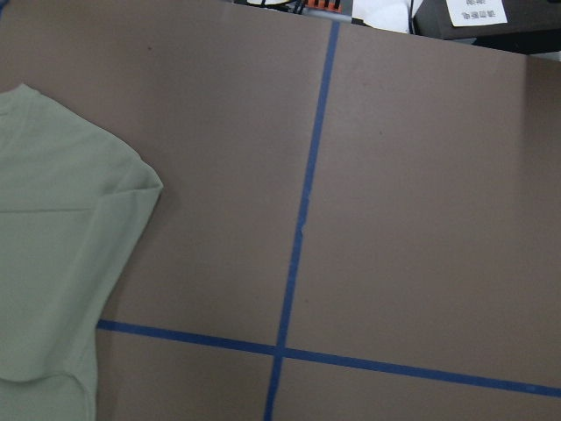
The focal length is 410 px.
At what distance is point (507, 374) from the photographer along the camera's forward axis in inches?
17.44

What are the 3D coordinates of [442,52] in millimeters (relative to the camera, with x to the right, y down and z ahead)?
(201, -196, 506)

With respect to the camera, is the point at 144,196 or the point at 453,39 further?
the point at 453,39

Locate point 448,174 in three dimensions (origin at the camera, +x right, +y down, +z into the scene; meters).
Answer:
(0.197, -0.040, 0.479)

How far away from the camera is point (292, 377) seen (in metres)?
0.43

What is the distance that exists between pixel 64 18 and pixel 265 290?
1.320ft

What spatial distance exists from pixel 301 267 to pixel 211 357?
13.4 centimetres

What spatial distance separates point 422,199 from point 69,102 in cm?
42.4

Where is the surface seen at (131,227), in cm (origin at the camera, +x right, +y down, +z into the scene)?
(-16.4, 2.0, 44.4)

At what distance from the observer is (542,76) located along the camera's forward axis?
508mm

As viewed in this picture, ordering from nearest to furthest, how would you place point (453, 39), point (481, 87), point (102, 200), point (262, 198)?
point (102, 200) < point (262, 198) < point (481, 87) < point (453, 39)

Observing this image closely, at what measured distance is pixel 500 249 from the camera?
467mm

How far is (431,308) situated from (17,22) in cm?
58.7

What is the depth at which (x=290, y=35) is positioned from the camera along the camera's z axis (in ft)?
1.64

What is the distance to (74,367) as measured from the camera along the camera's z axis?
1.361ft

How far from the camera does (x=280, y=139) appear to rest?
0.47 m

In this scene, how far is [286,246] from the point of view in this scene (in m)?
0.45

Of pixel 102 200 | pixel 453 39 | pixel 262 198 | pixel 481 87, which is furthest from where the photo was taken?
pixel 453 39

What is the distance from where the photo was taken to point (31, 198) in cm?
44.4

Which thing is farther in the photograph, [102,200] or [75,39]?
[75,39]

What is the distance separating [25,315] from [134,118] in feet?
0.79

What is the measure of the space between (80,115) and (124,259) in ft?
0.58

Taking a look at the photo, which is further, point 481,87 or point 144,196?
point 481,87
